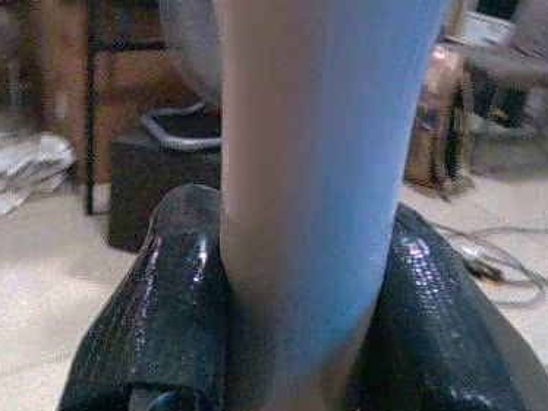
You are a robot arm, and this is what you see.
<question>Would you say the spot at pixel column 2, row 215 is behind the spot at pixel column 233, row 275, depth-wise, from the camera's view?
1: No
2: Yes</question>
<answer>2: Yes</answer>
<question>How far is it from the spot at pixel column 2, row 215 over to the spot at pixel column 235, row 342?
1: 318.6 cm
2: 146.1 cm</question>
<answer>2: 146.1 cm</answer>
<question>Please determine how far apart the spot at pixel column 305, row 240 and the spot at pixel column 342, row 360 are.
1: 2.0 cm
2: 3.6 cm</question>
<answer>1: 2.0 cm</answer>
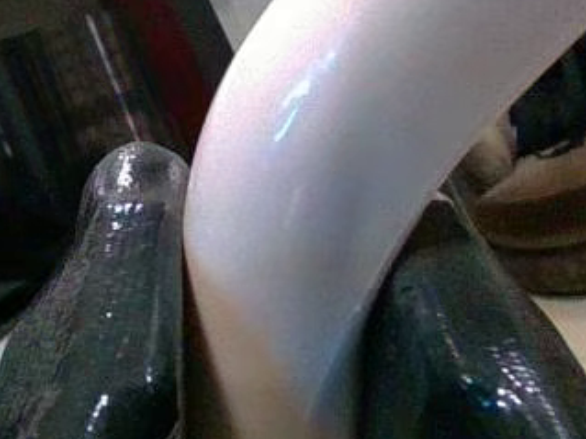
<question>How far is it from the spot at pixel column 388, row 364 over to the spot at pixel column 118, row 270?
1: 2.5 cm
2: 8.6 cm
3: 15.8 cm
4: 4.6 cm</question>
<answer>1: 2.5 cm</answer>
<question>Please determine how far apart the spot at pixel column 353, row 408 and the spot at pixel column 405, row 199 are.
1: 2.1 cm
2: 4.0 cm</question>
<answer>1: 2.1 cm</answer>
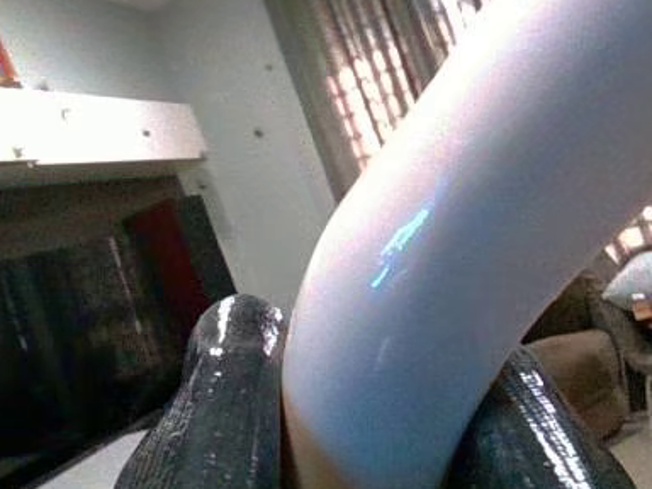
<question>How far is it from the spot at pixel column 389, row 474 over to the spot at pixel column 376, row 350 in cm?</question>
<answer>1.3 cm</answer>
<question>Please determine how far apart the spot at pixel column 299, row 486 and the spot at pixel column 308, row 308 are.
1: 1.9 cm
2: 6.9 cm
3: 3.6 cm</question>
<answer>1: 1.9 cm</answer>
